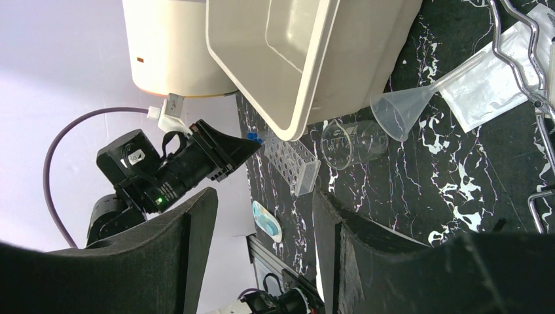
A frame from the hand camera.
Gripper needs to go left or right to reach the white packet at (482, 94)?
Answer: Right, judging by the image.
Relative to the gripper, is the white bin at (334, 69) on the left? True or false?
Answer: False.
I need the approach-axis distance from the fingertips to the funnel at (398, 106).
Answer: Roughly 5.9 inches.
